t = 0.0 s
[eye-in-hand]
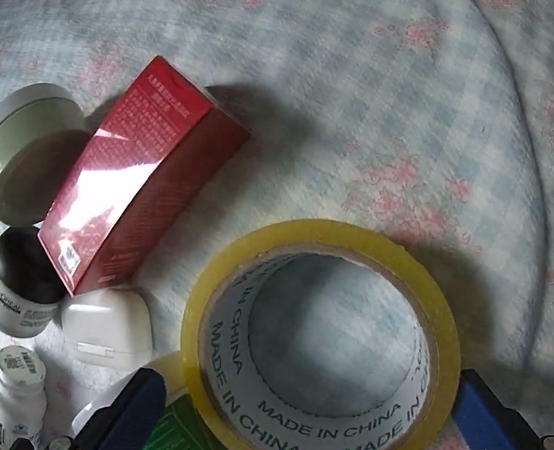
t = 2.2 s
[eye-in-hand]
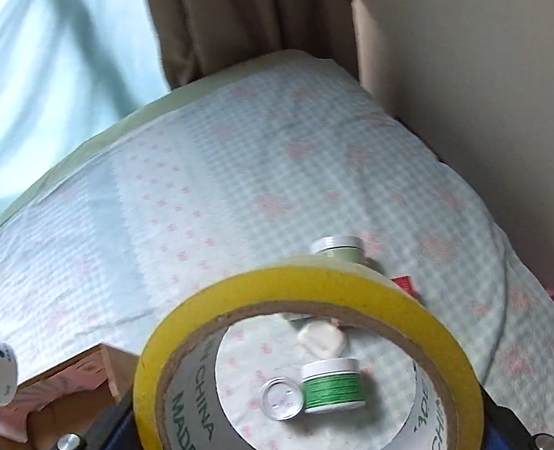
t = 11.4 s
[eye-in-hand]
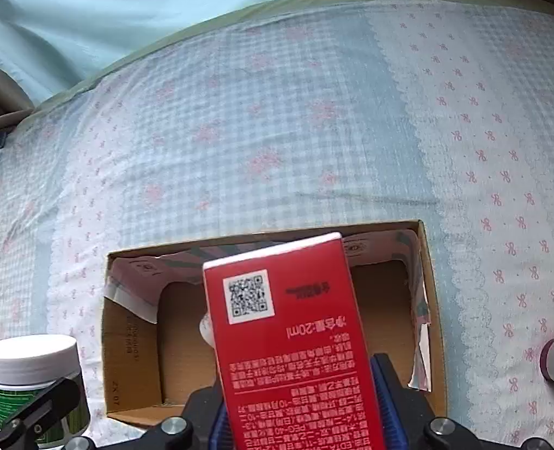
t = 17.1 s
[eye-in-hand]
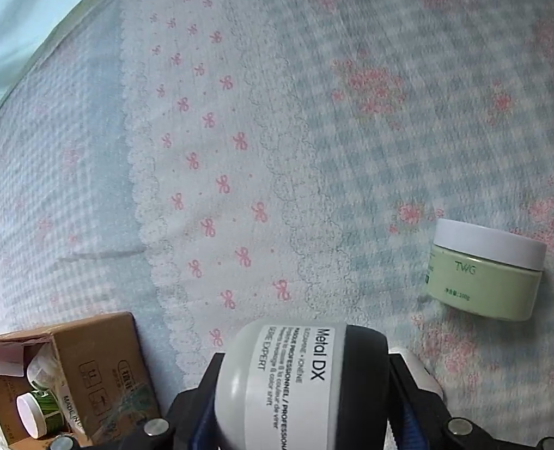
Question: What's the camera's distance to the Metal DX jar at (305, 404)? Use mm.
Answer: Roughly 72 mm

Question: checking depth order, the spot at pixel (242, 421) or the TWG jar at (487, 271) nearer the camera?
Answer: The spot at pixel (242, 421)

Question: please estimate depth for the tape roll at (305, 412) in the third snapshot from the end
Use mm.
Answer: Roughly 367 mm

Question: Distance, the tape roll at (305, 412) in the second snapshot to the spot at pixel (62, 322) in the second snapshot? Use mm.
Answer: Roughly 442 mm

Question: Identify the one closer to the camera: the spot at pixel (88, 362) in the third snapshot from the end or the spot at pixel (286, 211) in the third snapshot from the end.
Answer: The spot at pixel (88, 362) in the third snapshot from the end

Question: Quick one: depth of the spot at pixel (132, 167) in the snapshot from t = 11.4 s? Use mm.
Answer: Roughly 497 mm

